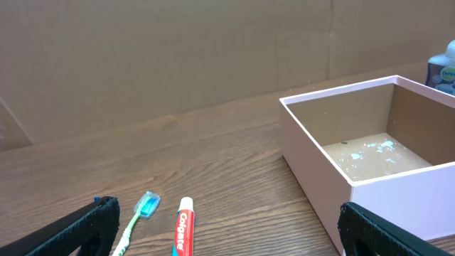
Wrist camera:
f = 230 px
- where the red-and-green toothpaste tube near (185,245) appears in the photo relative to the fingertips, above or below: below
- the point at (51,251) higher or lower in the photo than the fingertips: lower
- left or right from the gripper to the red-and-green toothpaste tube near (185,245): left
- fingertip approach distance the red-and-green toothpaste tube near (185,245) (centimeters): 10.2
